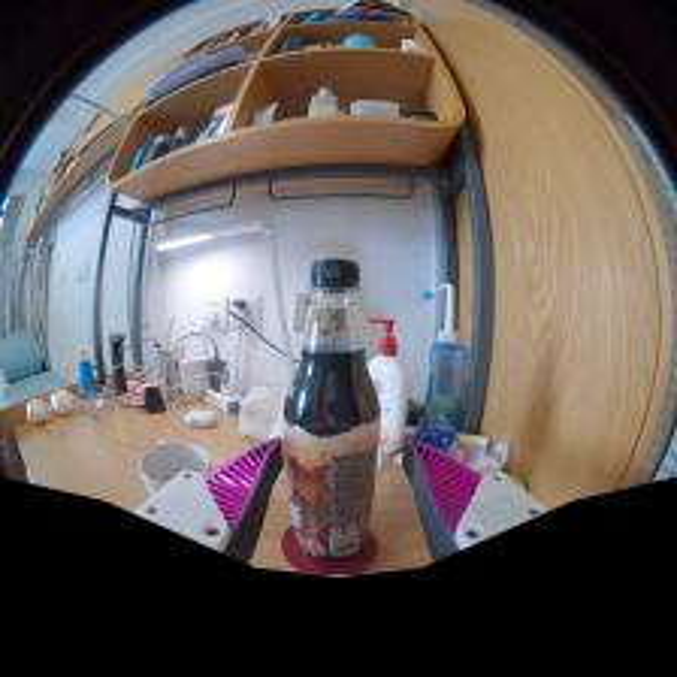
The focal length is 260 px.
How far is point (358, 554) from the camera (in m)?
0.17
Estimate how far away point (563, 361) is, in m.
0.21
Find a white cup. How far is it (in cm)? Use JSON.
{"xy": [161, 460], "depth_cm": 21.1}
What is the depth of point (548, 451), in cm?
20.7
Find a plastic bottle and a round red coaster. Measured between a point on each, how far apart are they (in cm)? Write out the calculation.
Plastic bottle: at (330, 430), depth: about 12.7 cm
Round red coaster: at (291, 554), depth: about 17.1 cm
Gap in the image plane: about 15.3 cm
Depth gap = 17.1 - 12.7 = 4.4 cm
Distance = sqrt(gap in the image plane^2 + depth gap^2) = sqrt(15.3^2 + 4.4^2) = 15.9 cm
